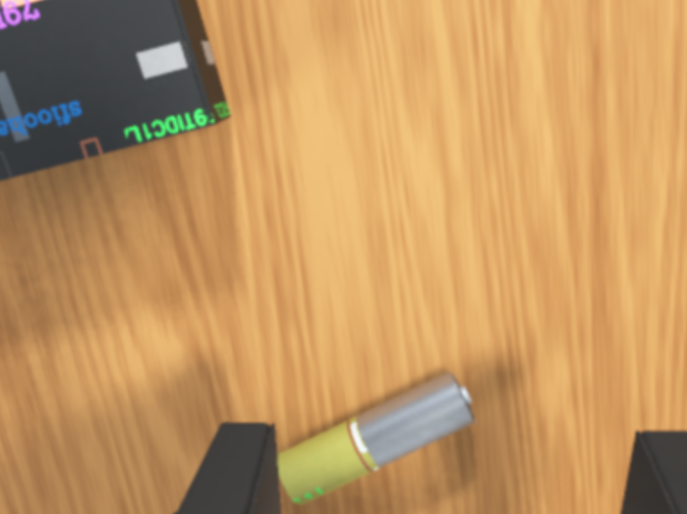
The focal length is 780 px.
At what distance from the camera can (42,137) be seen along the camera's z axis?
0.16m

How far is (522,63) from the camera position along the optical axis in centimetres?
18.1

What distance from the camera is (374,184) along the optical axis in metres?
0.19

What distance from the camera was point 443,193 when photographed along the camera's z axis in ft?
0.62

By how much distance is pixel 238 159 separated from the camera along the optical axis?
18.7 centimetres

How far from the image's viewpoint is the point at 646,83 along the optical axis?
0.18 metres

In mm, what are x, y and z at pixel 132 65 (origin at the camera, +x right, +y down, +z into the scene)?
(-42, -38, 160)

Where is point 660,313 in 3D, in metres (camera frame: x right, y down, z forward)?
(0.080, 0.014, 0.195)

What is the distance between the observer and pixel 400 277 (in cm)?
19.3

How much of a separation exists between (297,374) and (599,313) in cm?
7.8

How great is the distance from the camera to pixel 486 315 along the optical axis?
19.5cm
